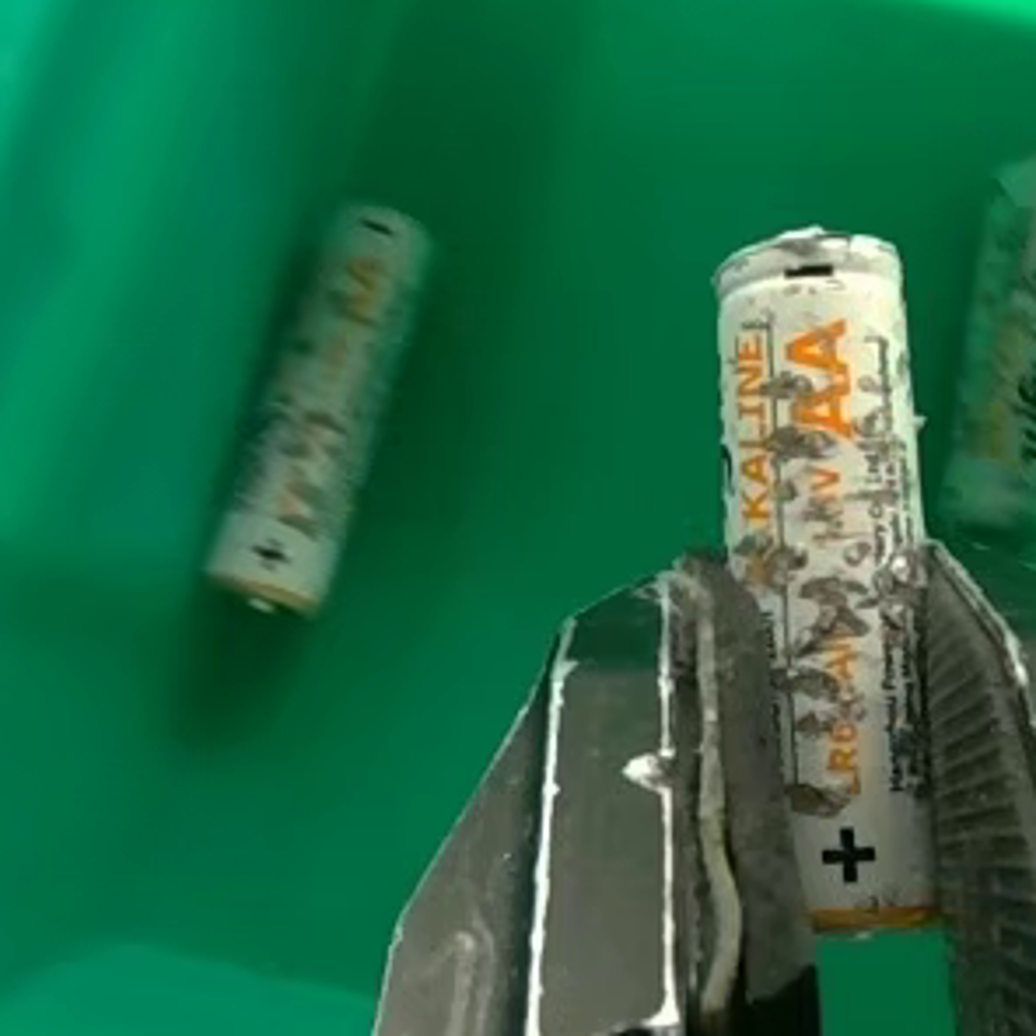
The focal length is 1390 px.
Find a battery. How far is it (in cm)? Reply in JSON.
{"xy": [817, 404], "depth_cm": 9.7}
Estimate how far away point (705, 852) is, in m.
0.064
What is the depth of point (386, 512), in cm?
17.8
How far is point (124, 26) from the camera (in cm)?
11.9
